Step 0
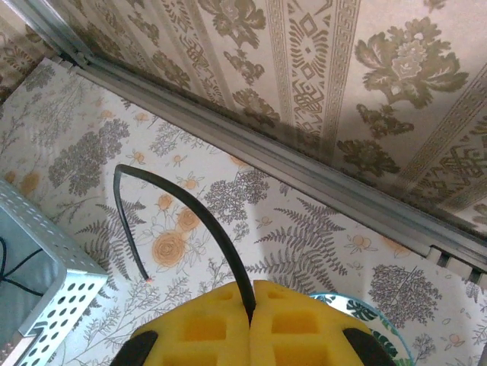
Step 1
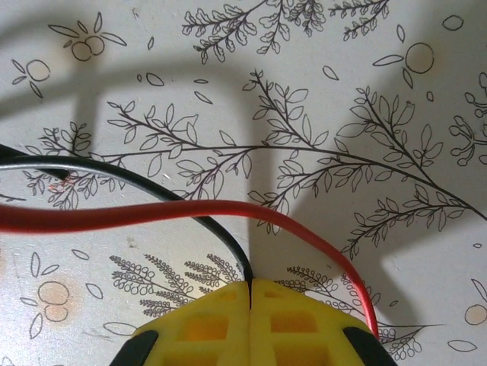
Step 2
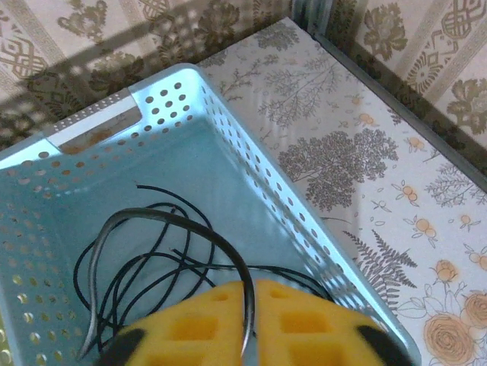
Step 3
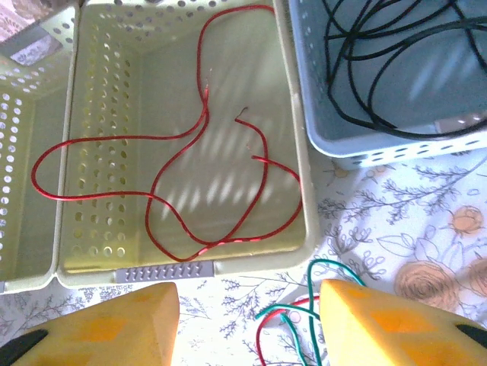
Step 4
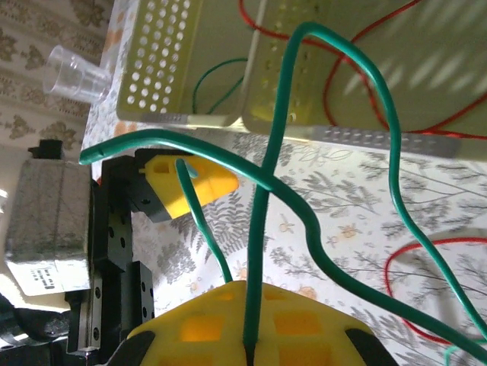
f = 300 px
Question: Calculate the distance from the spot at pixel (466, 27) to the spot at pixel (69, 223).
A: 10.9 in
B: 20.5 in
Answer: A

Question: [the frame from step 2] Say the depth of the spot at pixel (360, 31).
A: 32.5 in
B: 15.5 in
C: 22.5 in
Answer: B

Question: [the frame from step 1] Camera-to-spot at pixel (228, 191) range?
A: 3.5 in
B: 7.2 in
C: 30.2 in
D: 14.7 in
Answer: A

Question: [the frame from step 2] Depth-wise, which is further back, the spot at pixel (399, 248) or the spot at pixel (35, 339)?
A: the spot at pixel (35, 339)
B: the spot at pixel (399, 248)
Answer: B

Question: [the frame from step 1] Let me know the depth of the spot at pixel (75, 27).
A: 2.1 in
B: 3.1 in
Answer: B

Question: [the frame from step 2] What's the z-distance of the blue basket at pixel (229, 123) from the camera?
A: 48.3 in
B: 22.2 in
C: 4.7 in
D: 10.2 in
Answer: D

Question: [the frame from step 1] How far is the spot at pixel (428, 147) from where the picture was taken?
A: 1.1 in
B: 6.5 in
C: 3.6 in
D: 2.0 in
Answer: C

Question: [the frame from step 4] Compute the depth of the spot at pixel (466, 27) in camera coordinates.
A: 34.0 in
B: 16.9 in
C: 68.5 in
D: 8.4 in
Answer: D

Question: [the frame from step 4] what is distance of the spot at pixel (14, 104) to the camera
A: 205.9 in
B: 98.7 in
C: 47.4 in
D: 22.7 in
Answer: D

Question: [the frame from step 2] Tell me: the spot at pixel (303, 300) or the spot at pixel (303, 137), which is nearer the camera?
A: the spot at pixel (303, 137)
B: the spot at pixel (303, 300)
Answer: B

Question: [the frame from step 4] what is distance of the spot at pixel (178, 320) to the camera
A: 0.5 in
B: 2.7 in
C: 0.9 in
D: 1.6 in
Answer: B

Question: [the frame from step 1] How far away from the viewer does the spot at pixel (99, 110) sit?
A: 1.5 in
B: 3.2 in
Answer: B

